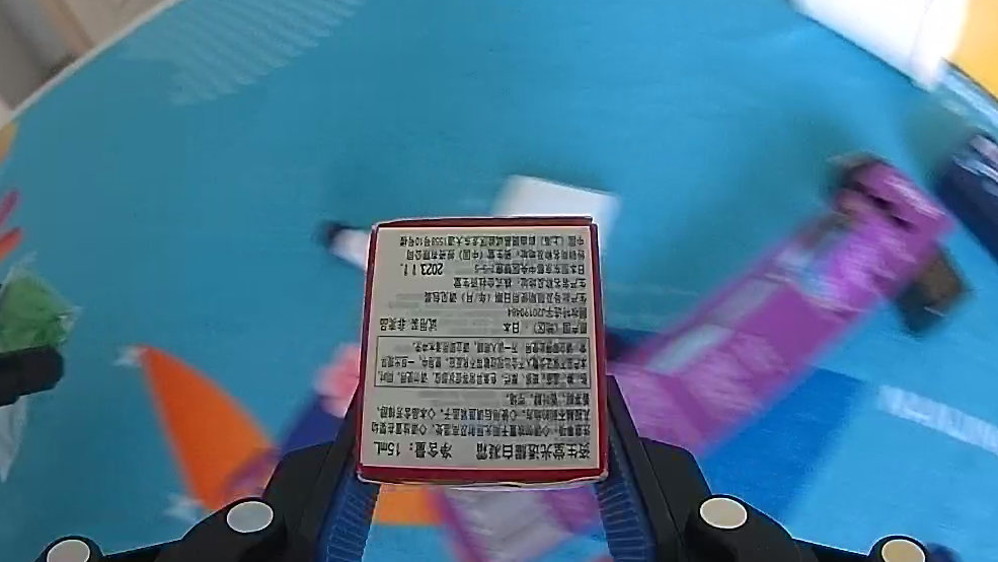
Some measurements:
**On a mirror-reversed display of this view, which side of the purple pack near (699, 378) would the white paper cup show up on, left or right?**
left

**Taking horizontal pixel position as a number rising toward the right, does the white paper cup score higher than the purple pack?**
yes

